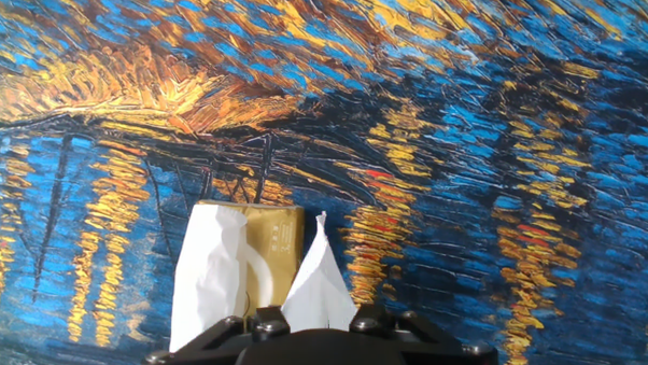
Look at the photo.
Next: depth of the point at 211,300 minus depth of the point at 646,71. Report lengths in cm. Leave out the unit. -6.9
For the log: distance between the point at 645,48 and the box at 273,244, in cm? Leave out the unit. 36.9
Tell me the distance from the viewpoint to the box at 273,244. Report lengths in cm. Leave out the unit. 39.5
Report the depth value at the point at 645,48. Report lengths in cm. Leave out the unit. 43.0
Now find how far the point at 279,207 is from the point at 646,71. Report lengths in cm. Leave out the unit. 34.5
